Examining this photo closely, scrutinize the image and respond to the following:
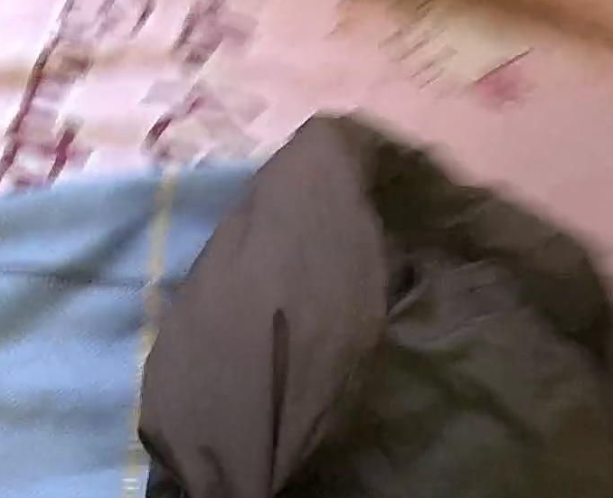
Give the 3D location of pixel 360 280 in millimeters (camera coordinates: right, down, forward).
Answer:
(13, 8, 138)

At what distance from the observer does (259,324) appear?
0.423ft

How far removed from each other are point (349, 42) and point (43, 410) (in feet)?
1.15

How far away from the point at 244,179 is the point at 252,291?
7.39 inches

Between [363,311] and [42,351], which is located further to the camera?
[42,351]

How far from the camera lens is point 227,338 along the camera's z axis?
5.05 inches

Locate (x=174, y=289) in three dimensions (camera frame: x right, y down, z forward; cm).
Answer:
(-6.5, 2.0, 27.0)

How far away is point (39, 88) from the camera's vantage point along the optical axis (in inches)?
12.13

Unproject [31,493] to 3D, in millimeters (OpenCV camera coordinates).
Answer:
(-118, 103, 201)

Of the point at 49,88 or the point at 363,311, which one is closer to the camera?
the point at 363,311

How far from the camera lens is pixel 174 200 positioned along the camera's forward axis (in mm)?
292

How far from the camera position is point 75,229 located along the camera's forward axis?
0.864ft

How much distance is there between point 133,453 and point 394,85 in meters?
0.32

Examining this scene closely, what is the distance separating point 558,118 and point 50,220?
1.425 feet

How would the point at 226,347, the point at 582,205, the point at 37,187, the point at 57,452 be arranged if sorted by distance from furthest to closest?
the point at 582,205 → the point at 37,187 → the point at 57,452 → the point at 226,347

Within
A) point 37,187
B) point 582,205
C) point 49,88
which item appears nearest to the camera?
point 37,187

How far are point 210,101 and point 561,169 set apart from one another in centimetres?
29.1

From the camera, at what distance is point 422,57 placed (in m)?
0.45

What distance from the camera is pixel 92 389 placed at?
0.23 meters

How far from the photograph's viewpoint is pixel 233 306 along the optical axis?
0.13 meters

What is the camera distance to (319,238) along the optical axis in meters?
0.14

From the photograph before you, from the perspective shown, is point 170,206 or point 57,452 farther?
point 170,206

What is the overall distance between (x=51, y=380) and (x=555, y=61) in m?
0.55
